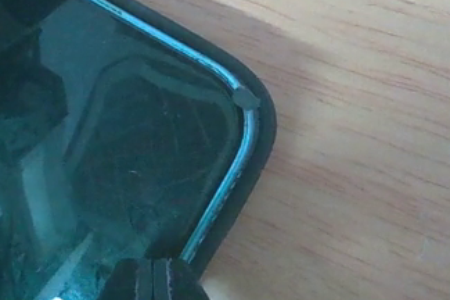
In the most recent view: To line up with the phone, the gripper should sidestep left.
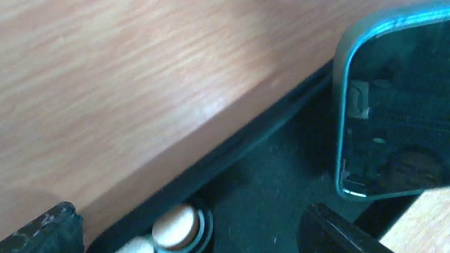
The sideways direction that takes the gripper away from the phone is left.
